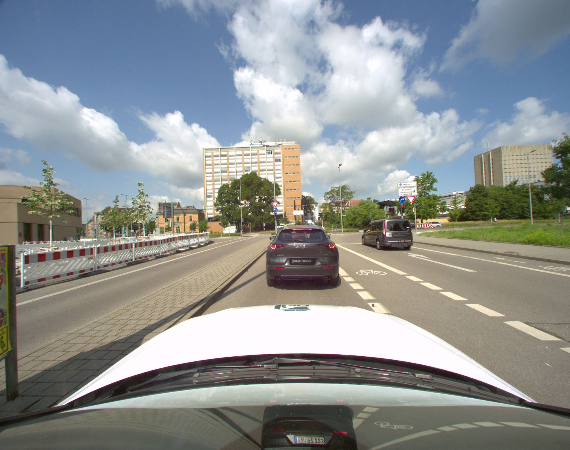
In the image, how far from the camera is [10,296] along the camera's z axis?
18.9ft

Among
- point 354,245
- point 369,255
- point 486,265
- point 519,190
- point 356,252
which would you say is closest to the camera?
point 486,265

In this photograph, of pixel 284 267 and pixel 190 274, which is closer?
pixel 284 267

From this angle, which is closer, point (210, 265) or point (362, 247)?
point (210, 265)

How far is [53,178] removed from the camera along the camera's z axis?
12.9 m

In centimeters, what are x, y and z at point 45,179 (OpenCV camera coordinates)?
(-1430, -254, 1251)

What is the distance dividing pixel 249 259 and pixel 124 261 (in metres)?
6.13

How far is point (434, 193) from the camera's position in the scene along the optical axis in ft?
187

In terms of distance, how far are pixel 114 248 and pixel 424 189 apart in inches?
2717

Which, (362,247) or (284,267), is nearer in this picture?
(284,267)

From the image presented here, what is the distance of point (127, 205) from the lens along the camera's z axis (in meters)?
28.9

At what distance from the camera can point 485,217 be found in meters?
65.8

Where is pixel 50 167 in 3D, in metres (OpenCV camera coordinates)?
(-14.06, -3.27, 12.59)

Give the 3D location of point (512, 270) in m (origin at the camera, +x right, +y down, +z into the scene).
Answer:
(6.91, 1.42, 6.58)

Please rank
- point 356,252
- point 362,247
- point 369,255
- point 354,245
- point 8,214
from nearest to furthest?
1. point 369,255
2. point 356,252
3. point 362,247
4. point 354,245
5. point 8,214

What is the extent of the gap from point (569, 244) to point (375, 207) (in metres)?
46.8

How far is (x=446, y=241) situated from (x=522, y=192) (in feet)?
270

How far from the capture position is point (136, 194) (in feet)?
59.7

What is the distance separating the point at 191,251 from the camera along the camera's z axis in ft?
50.2

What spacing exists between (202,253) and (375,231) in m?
10.8

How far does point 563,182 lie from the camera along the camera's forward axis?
192 feet

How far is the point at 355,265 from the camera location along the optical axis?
779 centimetres

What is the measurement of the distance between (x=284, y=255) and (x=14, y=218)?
27712 mm
